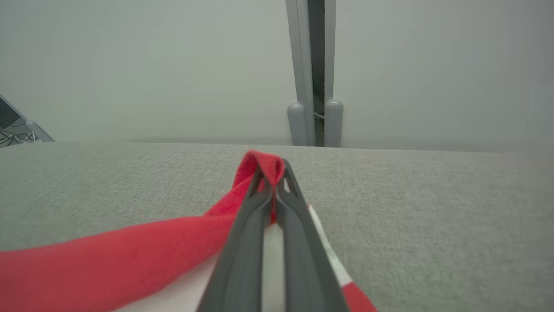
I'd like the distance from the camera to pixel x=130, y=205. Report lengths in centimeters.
16.5 cm
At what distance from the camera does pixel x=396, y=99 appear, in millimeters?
465 mm
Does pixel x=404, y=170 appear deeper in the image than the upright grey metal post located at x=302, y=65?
no
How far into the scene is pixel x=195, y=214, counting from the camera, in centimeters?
14.7 cm
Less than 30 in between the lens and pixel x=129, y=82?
yes
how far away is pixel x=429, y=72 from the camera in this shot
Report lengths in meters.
0.413 m
